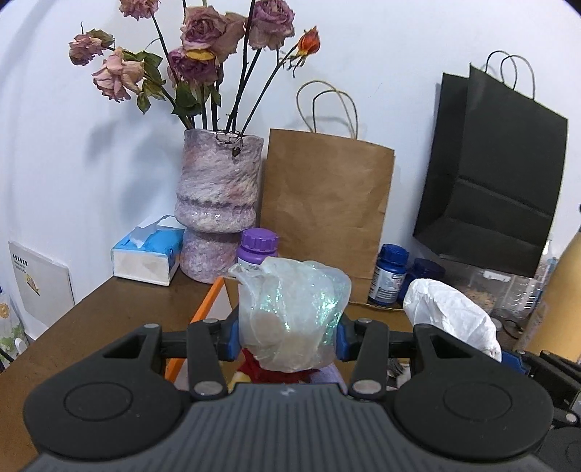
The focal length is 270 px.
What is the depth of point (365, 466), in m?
0.034
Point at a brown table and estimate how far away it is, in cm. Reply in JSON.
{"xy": [109, 312], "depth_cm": 29.7}
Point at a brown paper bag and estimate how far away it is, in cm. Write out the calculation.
Position in the image: (327, 214)
Edges: (260, 214), (382, 229)
Apparent size = sqrt((382 - 260)**2 + (229 - 214)**2) = 123 px
Actual size ~ 20.0 cm
Distance = focal length * actual size / apparent size = 270 * 20.0 / 123 = 43.9 cm
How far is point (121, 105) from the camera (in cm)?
44.6
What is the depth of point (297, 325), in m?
0.110
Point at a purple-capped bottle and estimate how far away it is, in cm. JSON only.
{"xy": [256, 251], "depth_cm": 38.3}
